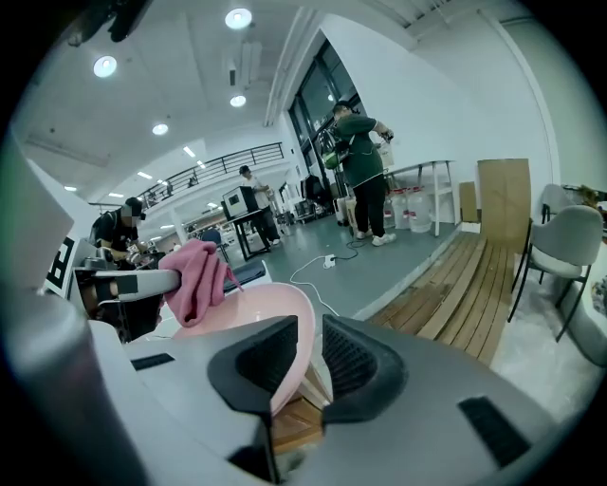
If I drew a straight line from the spot at (320, 258) to the spot at (406, 146), how long would it be? (in m) Format: JSON
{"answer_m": 2.03}
Work out how far the spot at (236, 184) is from the camera's viewpoint. (in m) Format: JSON
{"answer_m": 4.93}
is the spot at (371, 153) further away than 0.5 meters from cam
Format: JSON
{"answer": true}
What's the range from the camera to the spot at (406, 146)? (in m) Format: JSON
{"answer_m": 1.60}
Of the spot at (320, 258) and the spot at (333, 193), which sits deeper in the scene? Format: JSON
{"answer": "spot at (333, 193)"}
Quick one: depth of the spot at (298, 160)? (in m) Format: JSON
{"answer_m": 4.78}
Determine the distance from the spot at (371, 153) to the spot at (224, 131). (in m) Format: JSON
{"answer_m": 6.19}
